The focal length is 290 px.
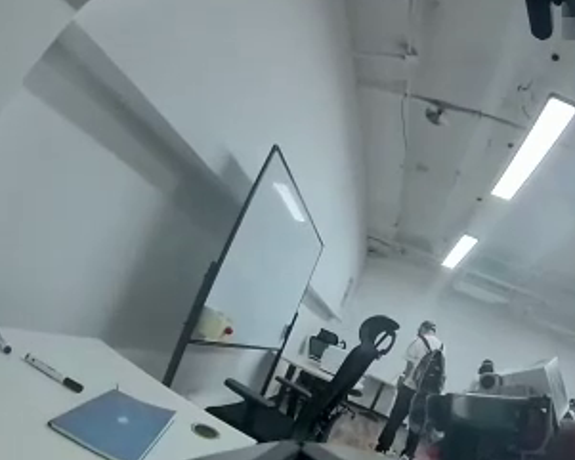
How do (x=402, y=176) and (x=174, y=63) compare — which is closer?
(x=174, y=63)

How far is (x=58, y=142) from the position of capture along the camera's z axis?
29.15 inches

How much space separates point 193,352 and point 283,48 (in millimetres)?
1721

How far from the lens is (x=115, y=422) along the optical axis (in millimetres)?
373

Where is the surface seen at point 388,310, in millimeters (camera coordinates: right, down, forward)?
(1827, 1385, 4848)

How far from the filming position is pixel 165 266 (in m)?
1.257

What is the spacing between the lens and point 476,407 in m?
0.178

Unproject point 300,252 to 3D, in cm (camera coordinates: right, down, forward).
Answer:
(8.6, 14.5, 188.2)

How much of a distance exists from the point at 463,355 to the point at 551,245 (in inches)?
92.68

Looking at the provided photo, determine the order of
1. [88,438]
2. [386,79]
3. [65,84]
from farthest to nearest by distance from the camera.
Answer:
[386,79] → [65,84] → [88,438]

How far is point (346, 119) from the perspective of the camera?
2.510 m

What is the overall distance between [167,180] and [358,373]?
1134mm

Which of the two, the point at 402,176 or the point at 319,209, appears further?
the point at 402,176

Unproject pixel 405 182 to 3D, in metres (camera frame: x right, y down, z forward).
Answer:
(1.505, -0.658, 3.644)

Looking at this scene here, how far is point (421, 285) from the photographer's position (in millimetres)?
4913

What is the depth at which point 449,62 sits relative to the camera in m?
1.937

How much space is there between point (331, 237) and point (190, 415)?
8.737ft

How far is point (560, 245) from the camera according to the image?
2.977m

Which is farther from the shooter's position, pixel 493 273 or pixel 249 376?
pixel 493 273

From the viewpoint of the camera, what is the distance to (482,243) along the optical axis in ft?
12.849

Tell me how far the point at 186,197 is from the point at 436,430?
4.171ft

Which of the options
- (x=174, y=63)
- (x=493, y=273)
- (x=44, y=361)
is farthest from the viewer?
(x=493, y=273)

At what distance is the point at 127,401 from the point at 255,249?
91.4 centimetres
